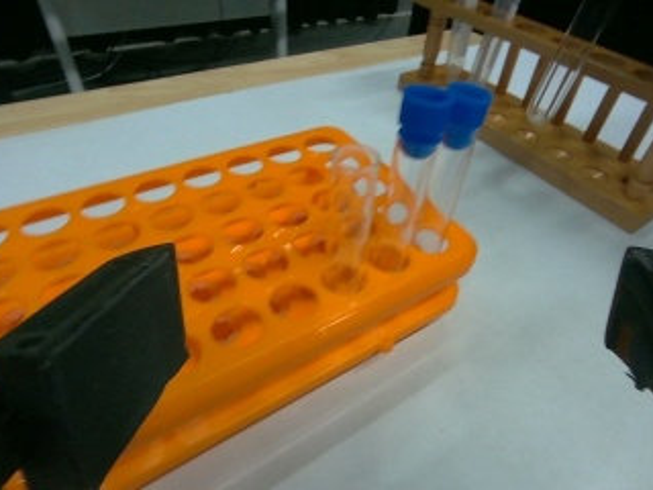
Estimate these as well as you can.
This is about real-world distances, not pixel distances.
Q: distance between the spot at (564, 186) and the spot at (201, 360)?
roughly 27.6 centimeters
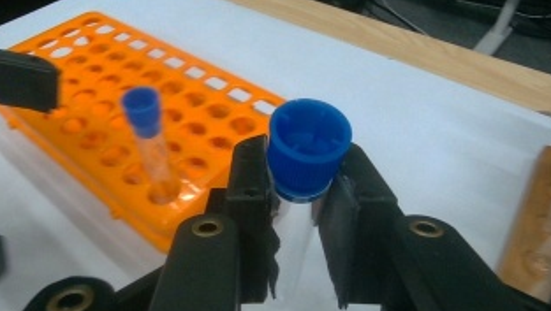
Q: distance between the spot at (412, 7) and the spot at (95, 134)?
roughly 177.1 centimeters
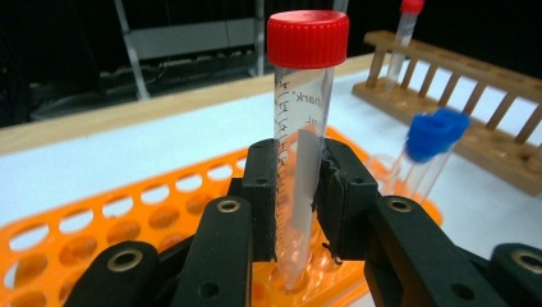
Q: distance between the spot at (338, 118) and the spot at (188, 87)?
roughly 158.1 centimeters
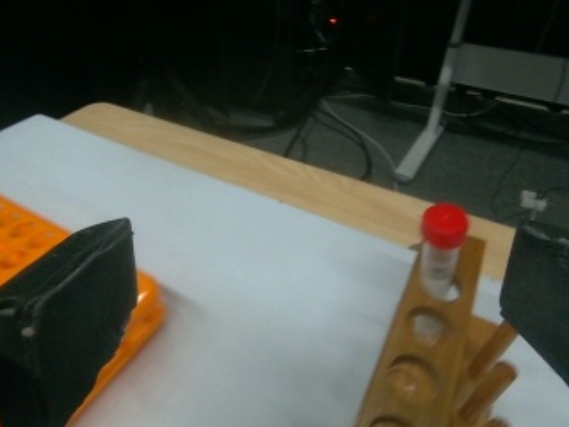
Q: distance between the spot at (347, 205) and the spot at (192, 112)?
roughly 129.9 centimeters
